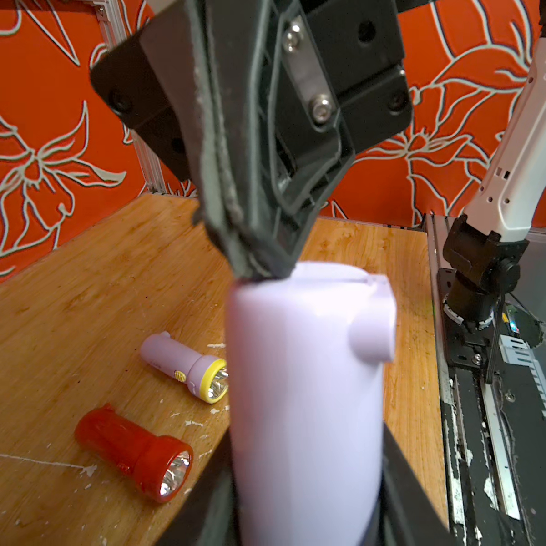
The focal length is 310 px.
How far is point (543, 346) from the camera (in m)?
0.427
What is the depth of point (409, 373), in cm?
39.3
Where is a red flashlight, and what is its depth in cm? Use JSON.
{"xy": [149, 457], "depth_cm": 27.9}
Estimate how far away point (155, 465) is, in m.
0.273
